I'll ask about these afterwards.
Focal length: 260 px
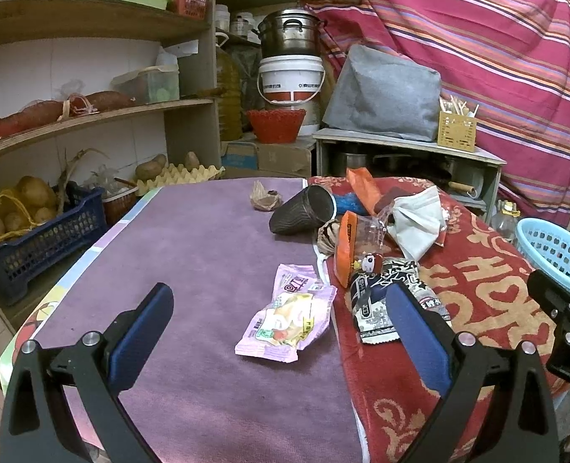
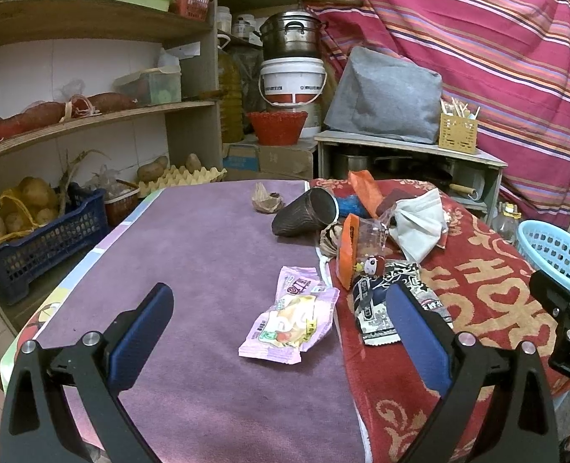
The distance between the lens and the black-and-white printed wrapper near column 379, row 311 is 9.0 inches.
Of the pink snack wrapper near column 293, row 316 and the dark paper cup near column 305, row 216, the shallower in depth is the pink snack wrapper.
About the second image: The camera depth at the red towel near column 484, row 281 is 10.3 inches.
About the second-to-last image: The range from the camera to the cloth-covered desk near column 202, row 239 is 14.9 inches.
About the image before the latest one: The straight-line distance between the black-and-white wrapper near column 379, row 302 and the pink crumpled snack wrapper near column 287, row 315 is 3.6 inches.
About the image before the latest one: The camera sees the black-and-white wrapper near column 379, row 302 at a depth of 9.2 inches.
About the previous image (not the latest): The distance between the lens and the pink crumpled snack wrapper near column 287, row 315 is 8.4 inches.
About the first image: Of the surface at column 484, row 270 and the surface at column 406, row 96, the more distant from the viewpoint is the surface at column 406, row 96.
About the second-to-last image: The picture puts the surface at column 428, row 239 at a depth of 12.0 inches.
